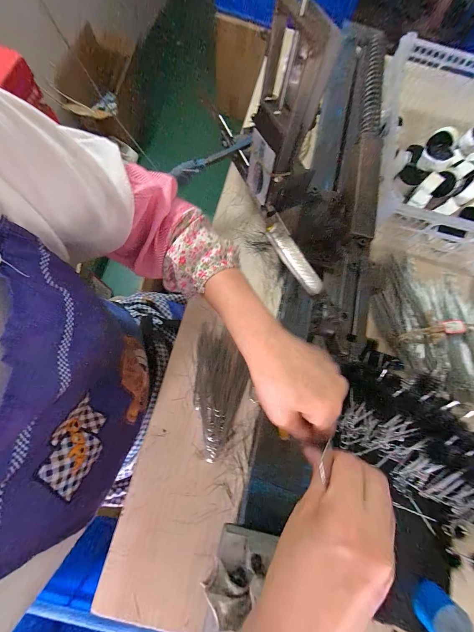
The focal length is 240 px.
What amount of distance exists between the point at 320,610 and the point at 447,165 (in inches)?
25.32

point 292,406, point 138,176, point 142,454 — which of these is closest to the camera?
point 292,406

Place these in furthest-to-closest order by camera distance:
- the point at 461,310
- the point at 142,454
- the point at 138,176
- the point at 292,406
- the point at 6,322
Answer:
1. the point at 461,310
2. the point at 142,454
3. the point at 138,176
4. the point at 292,406
5. the point at 6,322

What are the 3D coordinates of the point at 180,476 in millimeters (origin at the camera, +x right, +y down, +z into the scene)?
(-83, 238, 351)

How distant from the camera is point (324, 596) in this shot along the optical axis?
0.457 ft

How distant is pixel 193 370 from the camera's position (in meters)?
0.383

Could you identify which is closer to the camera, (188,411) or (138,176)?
(138,176)

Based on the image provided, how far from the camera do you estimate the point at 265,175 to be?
33.3 centimetres

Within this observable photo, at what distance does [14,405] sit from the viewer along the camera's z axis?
15.3 centimetres

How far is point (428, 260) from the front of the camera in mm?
458

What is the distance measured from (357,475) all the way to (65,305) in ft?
0.829

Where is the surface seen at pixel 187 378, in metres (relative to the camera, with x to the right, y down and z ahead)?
(-0.080, 0.101, 0.381)

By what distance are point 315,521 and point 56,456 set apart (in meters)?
0.199

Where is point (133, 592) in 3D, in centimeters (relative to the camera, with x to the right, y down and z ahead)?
(-13.7, 36.6, 31.4)

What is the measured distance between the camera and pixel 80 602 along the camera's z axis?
375 millimetres

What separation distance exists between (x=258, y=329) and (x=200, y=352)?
0.650ft

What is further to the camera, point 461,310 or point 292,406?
point 461,310

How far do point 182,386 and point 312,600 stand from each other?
278 mm

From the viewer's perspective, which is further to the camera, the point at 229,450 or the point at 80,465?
the point at 229,450

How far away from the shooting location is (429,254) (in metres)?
0.445

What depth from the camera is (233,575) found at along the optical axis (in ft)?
0.815

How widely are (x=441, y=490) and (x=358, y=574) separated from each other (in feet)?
1.003

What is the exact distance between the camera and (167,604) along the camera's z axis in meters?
0.308
